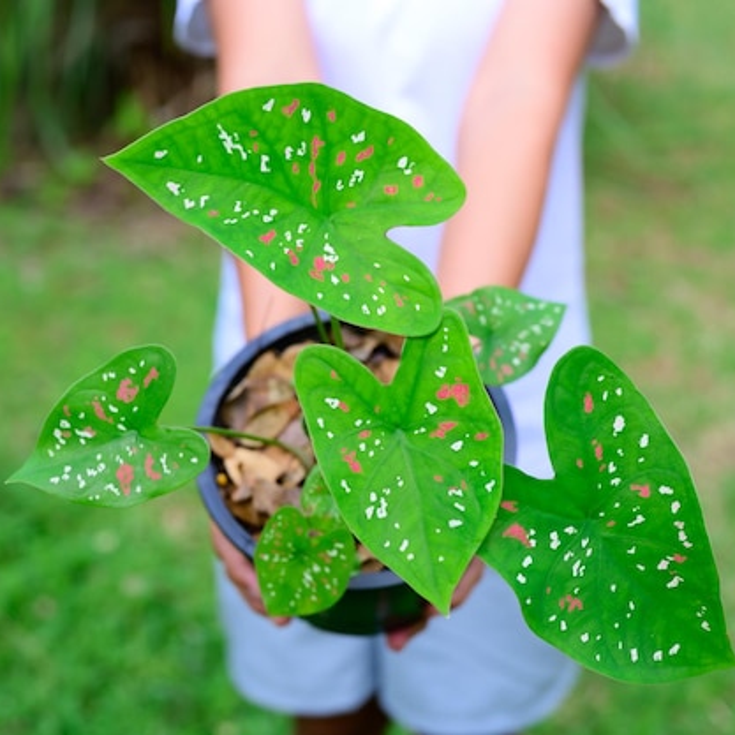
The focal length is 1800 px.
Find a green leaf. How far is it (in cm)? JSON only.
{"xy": [307, 196], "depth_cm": 88.8}
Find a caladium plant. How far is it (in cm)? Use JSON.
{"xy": [408, 427], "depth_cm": 89.7}
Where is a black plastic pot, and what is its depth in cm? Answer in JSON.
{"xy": [365, 589], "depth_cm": 97.8}
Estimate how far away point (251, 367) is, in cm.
106.6
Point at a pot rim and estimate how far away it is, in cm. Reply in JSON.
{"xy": [235, 374], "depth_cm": 105.4}
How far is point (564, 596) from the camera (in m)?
0.877
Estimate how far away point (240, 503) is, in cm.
102.4
